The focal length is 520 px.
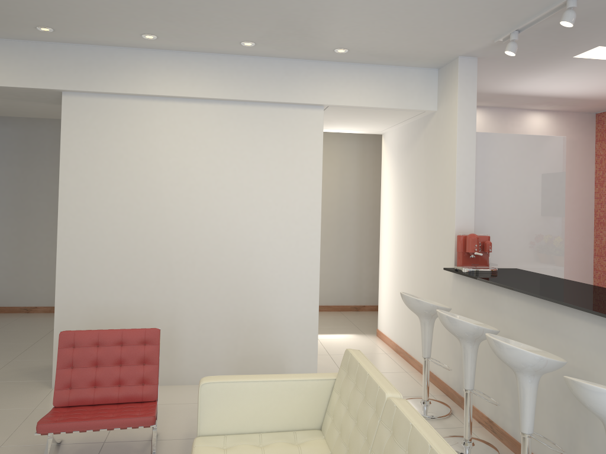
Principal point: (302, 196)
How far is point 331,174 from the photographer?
346 inches

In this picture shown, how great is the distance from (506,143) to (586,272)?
3.47 metres

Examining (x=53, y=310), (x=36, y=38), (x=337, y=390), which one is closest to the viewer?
(x=337, y=390)

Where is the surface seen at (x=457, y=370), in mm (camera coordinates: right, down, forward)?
(1399, 1588, 4753)

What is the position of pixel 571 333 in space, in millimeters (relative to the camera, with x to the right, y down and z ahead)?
(1657, 845, 3227)

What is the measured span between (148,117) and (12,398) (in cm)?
277

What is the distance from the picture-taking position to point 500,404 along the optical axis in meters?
3.74

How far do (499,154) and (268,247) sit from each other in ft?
8.01

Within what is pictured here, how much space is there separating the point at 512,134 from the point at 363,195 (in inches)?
153

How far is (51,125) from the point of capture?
812cm

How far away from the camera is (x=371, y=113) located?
18.4 feet

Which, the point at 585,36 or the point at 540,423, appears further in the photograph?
the point at 585,36

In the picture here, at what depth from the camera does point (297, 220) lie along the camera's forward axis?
17.1 feet

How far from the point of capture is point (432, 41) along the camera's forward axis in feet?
14.8

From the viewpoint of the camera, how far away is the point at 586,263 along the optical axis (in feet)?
24.5

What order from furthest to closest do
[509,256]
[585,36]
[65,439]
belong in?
[509,256] > [585,36] > [65,439]

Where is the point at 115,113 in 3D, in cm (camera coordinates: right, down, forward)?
(-178, -78, 497)

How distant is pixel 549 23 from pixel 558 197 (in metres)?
1.94

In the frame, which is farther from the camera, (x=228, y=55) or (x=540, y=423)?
(x=228, y=55)

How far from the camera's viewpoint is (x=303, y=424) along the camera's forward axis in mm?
3045

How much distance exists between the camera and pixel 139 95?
16.4 ft

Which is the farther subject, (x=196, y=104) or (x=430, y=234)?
(x=430, y=234)

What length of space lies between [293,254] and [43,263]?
4.87 m
